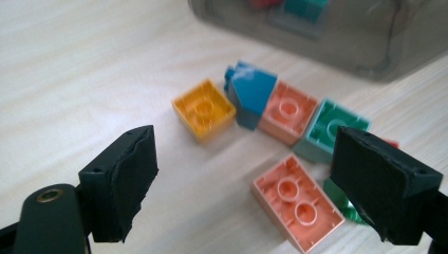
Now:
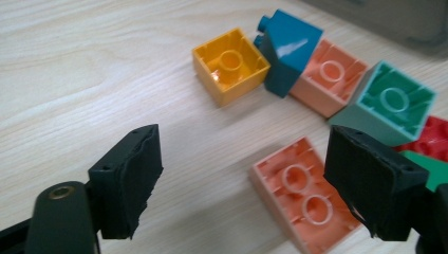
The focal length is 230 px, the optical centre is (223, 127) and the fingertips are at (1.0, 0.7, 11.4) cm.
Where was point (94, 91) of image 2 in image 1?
[94, 139]
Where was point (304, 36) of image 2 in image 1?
[261, 84]
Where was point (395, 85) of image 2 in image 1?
[338, 117]
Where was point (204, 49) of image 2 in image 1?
[181, 99]
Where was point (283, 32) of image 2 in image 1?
[244, 81]
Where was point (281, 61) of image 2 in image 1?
[244, 106]
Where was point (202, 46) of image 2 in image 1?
[179, 96]
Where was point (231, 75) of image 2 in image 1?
[206, 118]
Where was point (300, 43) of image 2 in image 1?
[258, 90]
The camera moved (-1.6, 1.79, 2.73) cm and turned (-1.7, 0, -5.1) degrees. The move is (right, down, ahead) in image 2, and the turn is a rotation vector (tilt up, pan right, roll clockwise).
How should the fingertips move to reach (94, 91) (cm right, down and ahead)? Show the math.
Same point in image 1: (94, 139)
Lens distortion: small
Corrected for the turn = (94, 139) rotated by (1.7, 0, 5.1) degrees = (94, 121)
Disparity in y = 121 - 91 = 30 px
Pixels from centre = 121 - 127 = -6 px
Depth = (focal length · move down - pixels from centre · move ahead) / disparity = (230 · 1.79 - (-6) · 2.73) / 30 = (411.7 - (-16.38)) / 30 = 428.08 / 30 = 14.3 cm
Right of the camera = (x - centre x) · depth / focal length = (94 - 223) · 14.3 / 230 = -8.0 cm
Down from the camera = (y - centre y) · depth / focal length = (91 - 127) · 14.3 / 230 = -2.2 cm
Offset = (right, down, depth) - fingertips = (-8.0, -2.2, 14.3) - (1.0, 0.7, 11.4) = (-9.0, -2.9, 2.9) cm
Between the fingers? no
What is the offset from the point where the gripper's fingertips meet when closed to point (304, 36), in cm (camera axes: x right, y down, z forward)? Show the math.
Same point in image 1: (261, 84)
Lens distortion: small
Corrected for the turn = (261, 84) rotated by (1.7, 0, 5.1) degrees = (265, 80)
Disparity in y = 80 - 36 = 44 px
Pixels from centre = 80 - 127 = -47 px
Depth = (focal length · move down - pixels from centre · move ahead) / disparity = (230 · 1.79 - (-47) · 2.73) / 44 = (411.7 - (-128.31)) / 44 = 540.01 / 44 = 12.3 cm
Right of the camera = (x - centre x) · depth / focal length = (304 - 223) · 12.3 / 230 = 4.3 cm
Down from the camera = (y - centre y) · depth / focal length = (36 - 127) · 12.3 / 230 = -4.9 cm
Offset = (right, down, depth) - fingertips = (4.3, -4.9, 12.3) - (1.0, 0.7, 11.4) = (3.3, -5.6, 0.9) cm
Between the fingers? no
